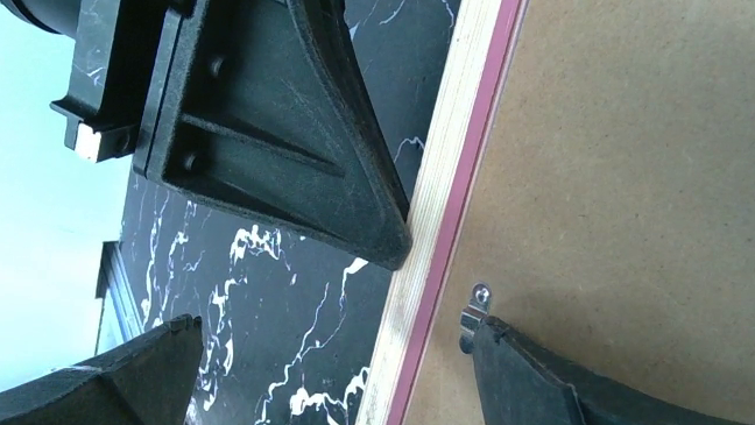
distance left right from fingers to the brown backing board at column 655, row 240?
Close to 7.6 cm right.
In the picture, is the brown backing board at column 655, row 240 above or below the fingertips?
The brown backing board at column 655, row 240 appears above the fingertips in the picture.
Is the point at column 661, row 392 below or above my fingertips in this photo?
The point at column 661, row 392 appears below the fingertips in the photo.
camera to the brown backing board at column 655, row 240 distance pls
It's roughly 11.5 cm from the lens.
